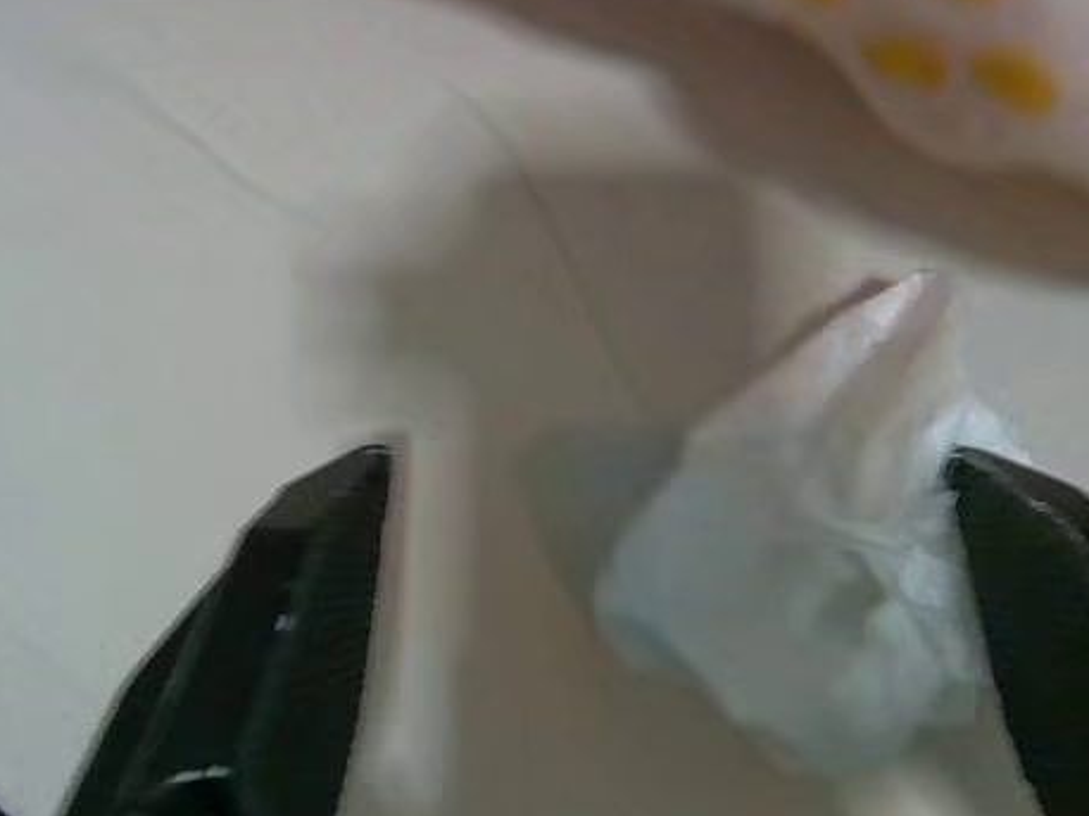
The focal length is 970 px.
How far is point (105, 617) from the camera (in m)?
0.123
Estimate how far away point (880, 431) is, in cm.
10.5
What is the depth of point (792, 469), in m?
0.106
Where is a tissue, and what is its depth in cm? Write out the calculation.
Location: (819, 529)
Edge pixels: (728, 718), (964, 375)
Apparent size = sqrt((964 - 728)^2 + (718 - 375)^2) = 416 px
Physical size: about 4.7 cm
Distance from the camera = focal length * physical size / apparent size = 970 * 4.7 / 416 = 11.0 cm
